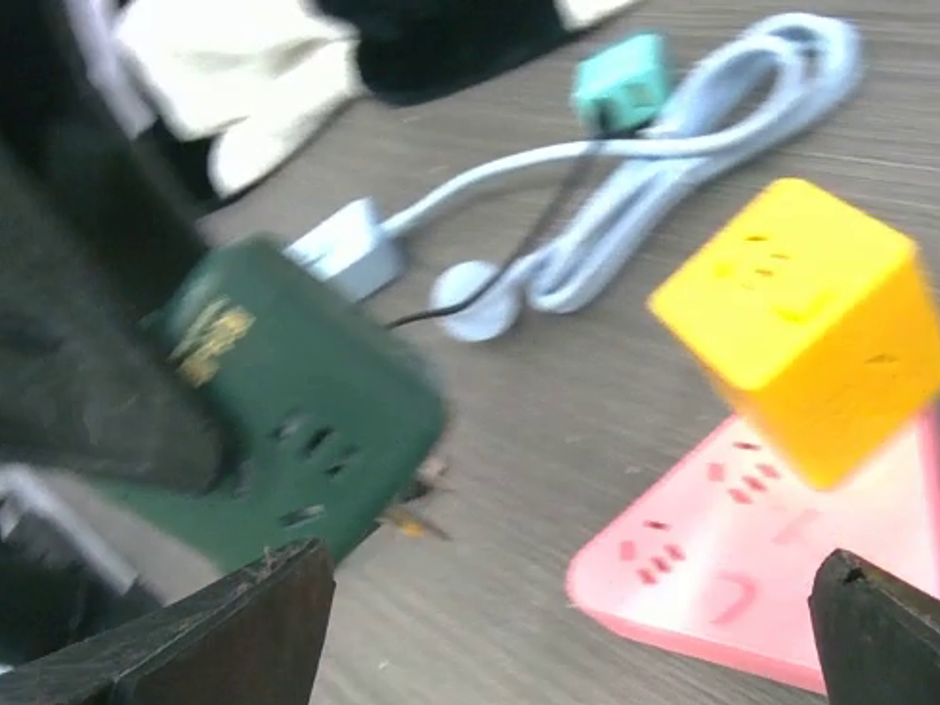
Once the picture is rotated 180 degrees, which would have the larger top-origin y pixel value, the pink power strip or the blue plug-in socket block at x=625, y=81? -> the blue plug-in socket block
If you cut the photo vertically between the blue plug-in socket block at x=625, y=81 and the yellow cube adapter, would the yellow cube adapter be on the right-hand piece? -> yes
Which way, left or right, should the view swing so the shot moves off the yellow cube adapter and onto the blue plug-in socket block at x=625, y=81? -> left
